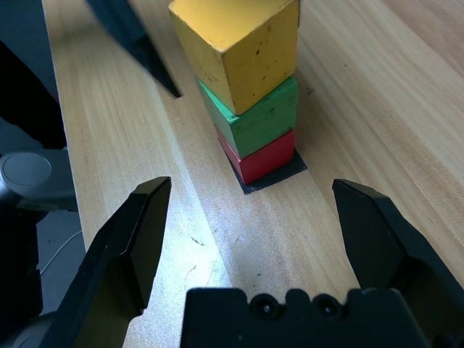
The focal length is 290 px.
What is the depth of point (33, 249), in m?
0.399
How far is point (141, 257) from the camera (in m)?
0.089
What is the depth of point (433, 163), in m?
0.185
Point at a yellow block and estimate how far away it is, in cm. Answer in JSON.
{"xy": [239, 43], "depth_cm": 10.8}
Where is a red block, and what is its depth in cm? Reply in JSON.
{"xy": [276, 154], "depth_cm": 19.1}
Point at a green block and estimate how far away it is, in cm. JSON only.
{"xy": [250, 130], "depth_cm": 15.7}
